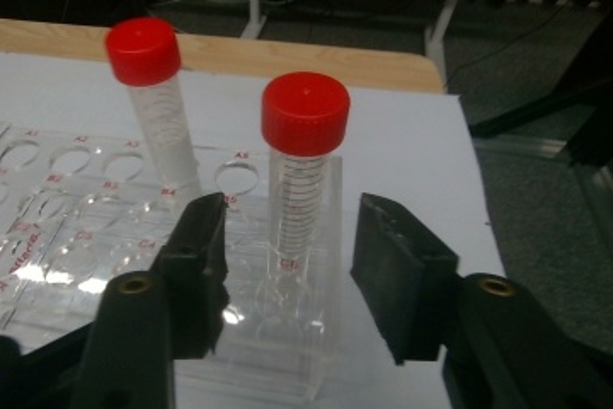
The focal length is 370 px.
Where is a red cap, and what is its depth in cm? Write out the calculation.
Pixel: (142, 43)
Endpoints: (111, 59), (175, 43)
Size in the image = √((175 − 111)² + (59 − 43)²) = 66 px
True size ≈ 1.9 cm
Distance from the camera = focal length × true size / size in the image = 370 × 1.9 / 66 = 10.7 cm
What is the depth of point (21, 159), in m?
0.156
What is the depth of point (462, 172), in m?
0.240
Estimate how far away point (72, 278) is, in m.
0.128
